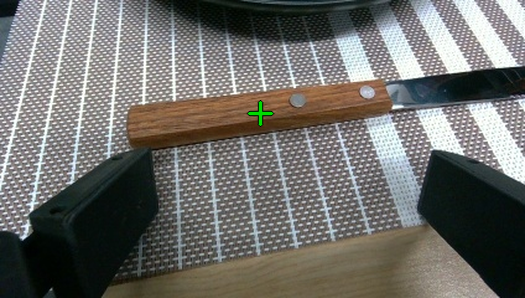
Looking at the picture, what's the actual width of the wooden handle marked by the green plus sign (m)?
0.015 metres
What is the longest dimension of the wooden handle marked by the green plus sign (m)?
0.097 metres
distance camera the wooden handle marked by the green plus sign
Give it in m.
0.098 metres
